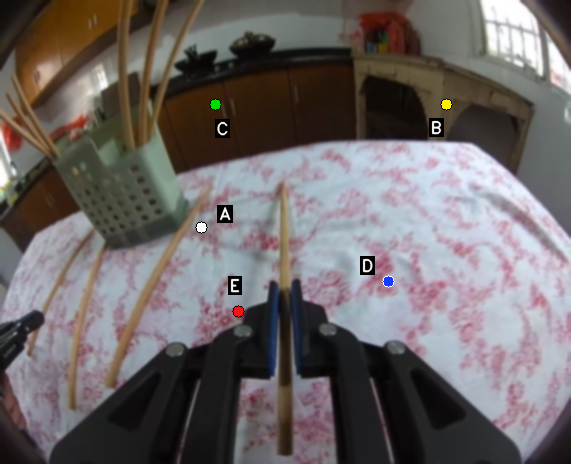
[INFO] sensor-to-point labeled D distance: 15.7 cm
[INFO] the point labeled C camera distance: 109.6 cm
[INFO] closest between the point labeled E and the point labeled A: The point labeled E
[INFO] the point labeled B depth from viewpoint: 47.6 cm
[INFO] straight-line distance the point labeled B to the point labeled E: 79.8 cm
